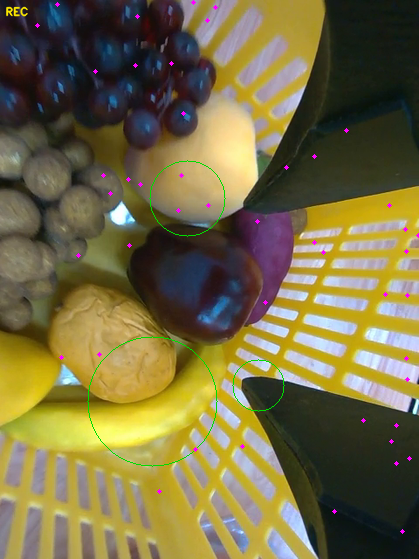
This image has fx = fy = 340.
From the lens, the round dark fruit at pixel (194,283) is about 200 mm away.
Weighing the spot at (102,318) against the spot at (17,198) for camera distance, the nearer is the spot at (17,198).
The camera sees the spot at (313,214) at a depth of 280 mm.
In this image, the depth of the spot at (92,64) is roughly 155 mm.
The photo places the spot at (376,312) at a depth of 196 mm.
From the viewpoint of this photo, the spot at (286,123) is 222 mm away.
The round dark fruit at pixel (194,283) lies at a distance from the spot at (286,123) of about 123 mm.
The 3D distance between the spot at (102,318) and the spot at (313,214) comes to 187 mm.
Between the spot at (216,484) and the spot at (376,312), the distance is 147 mm.
